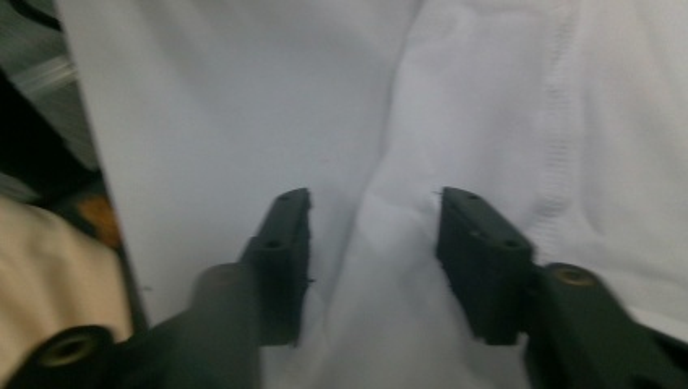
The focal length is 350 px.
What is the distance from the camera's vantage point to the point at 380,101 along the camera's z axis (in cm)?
13.5

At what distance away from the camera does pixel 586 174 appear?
120mm

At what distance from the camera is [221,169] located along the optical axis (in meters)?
0.13

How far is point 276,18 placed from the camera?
15.4cm

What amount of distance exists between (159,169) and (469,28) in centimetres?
13.6

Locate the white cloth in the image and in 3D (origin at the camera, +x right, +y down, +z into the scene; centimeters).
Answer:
[487, 104], at (5.5, -3.4, 13.2)

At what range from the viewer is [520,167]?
0.12 metres

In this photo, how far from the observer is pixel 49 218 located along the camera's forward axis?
0.21m

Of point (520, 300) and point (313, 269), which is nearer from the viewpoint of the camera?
point (520, 300)

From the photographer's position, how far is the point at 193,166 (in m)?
0.13

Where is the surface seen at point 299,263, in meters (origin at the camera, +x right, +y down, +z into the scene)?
(-0.010, 0.015, 0.079)

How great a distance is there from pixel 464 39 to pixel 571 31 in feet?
0.14

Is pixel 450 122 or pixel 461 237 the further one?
pixel 450 122

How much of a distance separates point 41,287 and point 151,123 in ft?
0.40

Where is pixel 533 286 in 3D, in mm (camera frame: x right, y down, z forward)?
(37, 18, 69)

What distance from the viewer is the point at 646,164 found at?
0.12 metres

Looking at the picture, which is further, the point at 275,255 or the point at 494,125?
the point at 494,125

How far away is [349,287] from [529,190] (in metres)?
0.07
